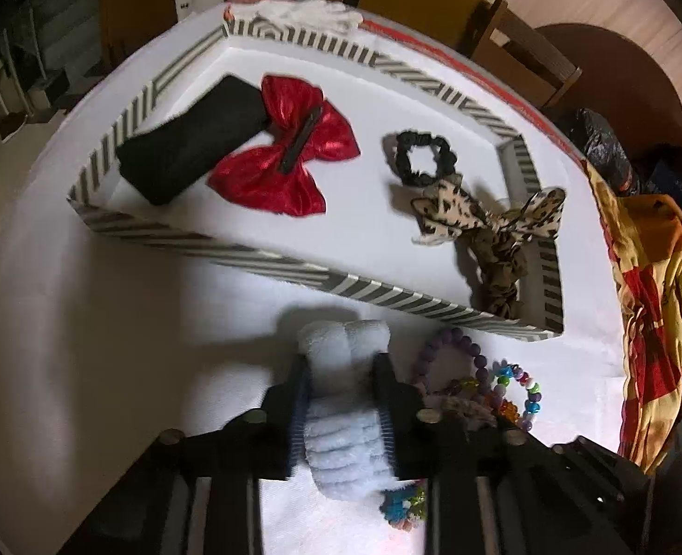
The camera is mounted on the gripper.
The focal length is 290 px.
<question>How much farther than the point at column 273, row 141 is the point at column 362, row 106 from the camera?</question>
<answer>0.040m</answer>
<question>How much farther than the point at column 340, row 325 is the point at column 529, row 288 from the camera?</question>
<answer>0.078m</answer>
<question>How much farther than the point at column 280, row 375 is the point at column 319, row 183 from the camera?</question>
<answer>0.042m</answer>
<question>what is distance of the point at column 277, row 216 to the camera</question>
<answer>0.162m</answer>
<question>Kindly provide the distance between the point at column 319, row 183 and the point at column 280, row 375.</question>
<answer>0.120m</answer>
